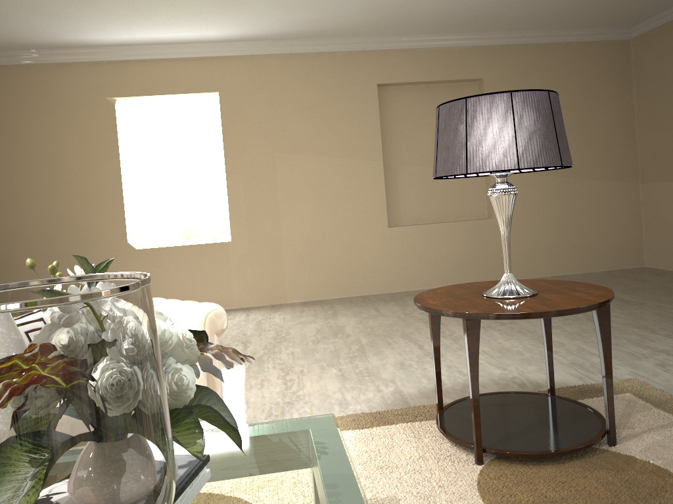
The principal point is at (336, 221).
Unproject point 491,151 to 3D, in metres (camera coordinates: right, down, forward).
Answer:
(0.49, -0.22, 1.84)

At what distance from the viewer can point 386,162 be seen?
5.55 metres

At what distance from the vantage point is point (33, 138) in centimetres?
497

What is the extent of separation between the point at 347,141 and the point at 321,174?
385 mm

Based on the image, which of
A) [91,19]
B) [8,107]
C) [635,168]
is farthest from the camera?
[635,168]

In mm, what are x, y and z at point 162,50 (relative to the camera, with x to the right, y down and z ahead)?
(-1517, -1485, 5078)

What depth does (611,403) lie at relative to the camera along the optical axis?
6.22 ft

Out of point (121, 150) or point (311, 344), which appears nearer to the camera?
point (311, 344)

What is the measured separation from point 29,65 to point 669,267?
6.01 m

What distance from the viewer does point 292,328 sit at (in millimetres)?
4190

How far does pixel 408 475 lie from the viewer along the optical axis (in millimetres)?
1814

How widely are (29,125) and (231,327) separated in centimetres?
251

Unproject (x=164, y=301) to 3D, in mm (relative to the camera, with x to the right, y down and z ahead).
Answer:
(-669, 315, 2265)

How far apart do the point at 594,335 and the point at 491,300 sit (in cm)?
172

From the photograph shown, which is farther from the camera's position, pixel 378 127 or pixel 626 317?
pixel 378 127

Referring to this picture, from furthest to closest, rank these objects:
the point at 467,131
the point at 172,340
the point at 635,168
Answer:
the point at 635,168
the point at 467,131
the point at 172,340

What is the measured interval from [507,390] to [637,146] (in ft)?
13.7

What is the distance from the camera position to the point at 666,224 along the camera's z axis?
17.8 feet

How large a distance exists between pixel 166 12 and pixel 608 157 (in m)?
4.27

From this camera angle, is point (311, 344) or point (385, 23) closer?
point (311, 344)

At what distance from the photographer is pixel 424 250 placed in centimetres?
547

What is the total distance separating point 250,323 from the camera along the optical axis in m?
4.50

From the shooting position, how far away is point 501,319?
1.76m
